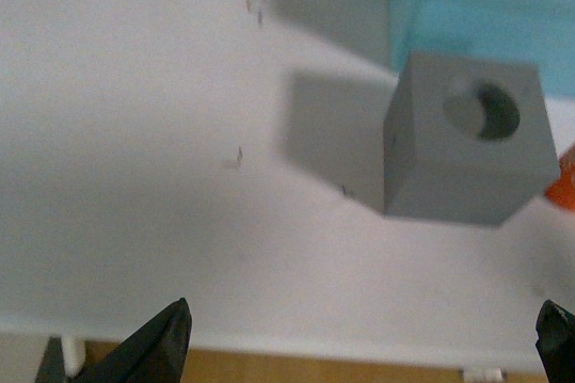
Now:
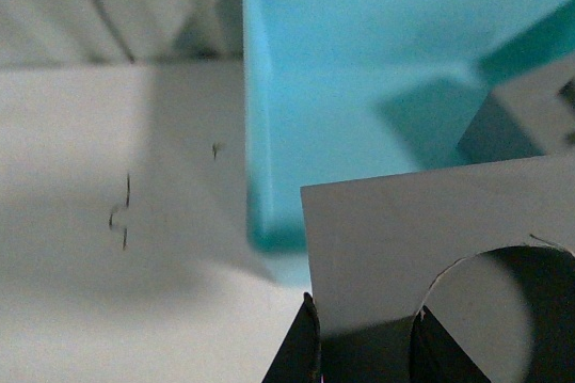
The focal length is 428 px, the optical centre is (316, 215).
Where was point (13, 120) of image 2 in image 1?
out of view
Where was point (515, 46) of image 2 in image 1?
out of view
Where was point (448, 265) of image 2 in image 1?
moved
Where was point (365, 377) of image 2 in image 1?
moved
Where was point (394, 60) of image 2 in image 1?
out of view
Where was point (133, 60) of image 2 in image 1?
out of view
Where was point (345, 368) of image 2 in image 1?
moved
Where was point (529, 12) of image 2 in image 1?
out of view
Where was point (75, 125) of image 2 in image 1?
out of view
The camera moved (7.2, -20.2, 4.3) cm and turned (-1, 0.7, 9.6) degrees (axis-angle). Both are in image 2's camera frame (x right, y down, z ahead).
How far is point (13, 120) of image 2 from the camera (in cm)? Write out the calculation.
In image 1: out of view, so can't triangulate
Depth ≈ 39.9 cm
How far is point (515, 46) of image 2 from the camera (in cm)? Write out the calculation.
In image 1: out of view, so can't triangulate
Depth ≈ 42.5 cm
